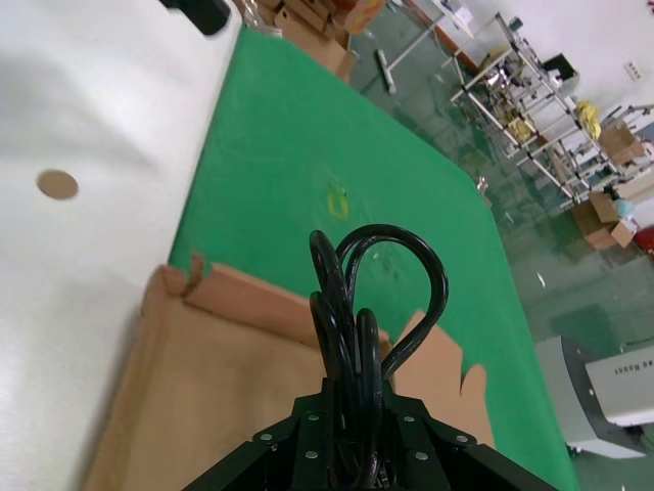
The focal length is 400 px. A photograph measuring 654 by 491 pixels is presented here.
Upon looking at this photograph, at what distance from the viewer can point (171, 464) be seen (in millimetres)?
248

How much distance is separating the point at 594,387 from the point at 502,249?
1.76 m

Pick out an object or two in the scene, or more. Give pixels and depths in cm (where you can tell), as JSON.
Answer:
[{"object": "empty box", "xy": [204, 380], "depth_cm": 28.7}, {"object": "cord", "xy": [368, 296]}]

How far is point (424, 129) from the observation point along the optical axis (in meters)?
3.28

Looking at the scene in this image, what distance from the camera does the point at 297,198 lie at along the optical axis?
45.9cm

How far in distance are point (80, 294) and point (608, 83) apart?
600.5cm

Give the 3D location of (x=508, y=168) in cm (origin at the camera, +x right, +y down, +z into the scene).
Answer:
(189.8, -84.2, 422.2)

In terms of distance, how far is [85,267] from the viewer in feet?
0.92

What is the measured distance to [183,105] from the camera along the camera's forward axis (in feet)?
1.38

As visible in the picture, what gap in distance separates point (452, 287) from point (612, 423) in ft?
6.59

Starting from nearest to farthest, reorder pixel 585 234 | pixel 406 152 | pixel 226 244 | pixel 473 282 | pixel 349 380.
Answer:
pixel 349 380, pixel 226 244, pixel 473 282, pixel 406 152, pixel 585 234

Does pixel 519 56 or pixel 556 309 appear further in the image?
pixel 519 56

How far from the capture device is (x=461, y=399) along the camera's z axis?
469mm

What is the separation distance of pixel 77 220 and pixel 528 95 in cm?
504.3

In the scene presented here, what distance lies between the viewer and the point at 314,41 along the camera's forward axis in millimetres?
1447

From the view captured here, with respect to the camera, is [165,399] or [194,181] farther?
[194,181]

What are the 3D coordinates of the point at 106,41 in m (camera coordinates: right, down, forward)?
(-0.221, -0.205, 0.392)

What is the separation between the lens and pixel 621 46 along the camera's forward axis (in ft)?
14.54
